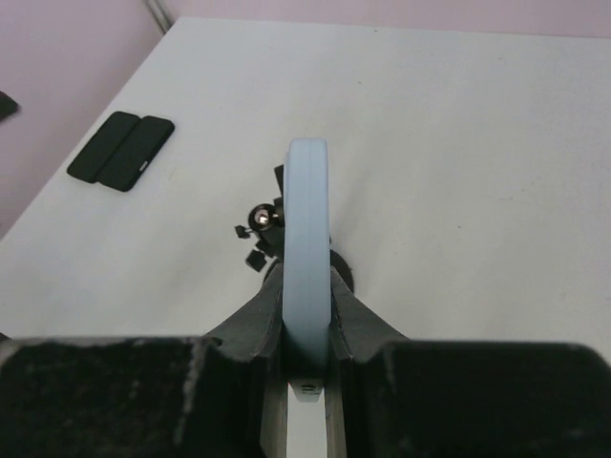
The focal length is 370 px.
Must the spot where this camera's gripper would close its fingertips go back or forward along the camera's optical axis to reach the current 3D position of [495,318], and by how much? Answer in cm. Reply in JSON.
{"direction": "forward", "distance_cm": 24.3}

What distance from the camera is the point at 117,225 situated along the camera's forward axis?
0.576 meters

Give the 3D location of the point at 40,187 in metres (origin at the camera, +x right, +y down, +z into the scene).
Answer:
(-0.513, -0.084, 0.704)

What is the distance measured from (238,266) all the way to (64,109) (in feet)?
1.700

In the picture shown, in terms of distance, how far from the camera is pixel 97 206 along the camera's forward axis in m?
0.605

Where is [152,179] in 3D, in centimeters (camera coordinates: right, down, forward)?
(-25.7, -8.4, 60.6)

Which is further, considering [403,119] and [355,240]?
[403,119]

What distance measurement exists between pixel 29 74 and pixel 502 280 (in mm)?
810

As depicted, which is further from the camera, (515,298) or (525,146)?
(525,146)

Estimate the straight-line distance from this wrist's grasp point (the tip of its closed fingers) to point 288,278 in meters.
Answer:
0.056

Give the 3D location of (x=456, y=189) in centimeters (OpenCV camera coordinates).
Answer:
(18.7, -5.4, 47.4)

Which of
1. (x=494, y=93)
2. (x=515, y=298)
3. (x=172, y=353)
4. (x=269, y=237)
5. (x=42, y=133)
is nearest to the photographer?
(x=172, y=353)

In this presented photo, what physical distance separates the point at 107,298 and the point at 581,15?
0.780 m

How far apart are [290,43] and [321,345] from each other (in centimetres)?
71.3

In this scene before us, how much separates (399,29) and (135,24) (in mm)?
560

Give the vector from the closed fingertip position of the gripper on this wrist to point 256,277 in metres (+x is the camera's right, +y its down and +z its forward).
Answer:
(-0.067, 0.042, 0.331)

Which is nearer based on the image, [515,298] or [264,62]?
[515,298]

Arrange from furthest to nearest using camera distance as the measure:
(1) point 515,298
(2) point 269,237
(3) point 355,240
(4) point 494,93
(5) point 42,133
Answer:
(5) point 42,133 → (4) point 494,93 → (3) point 355,240 → (1) point 515,298 → (2) point 269,237

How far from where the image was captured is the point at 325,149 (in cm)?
11.3

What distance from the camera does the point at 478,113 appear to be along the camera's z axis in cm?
52.1

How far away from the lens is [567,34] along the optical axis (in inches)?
21.70

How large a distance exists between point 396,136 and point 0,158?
0.666 m

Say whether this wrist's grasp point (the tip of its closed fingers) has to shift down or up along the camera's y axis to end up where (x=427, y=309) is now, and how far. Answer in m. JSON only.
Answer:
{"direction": "down", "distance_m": 0.070}

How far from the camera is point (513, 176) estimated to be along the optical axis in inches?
18.26

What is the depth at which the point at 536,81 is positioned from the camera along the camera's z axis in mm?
524

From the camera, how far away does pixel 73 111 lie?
725 millimetres

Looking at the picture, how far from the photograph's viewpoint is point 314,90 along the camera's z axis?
61.8 cm
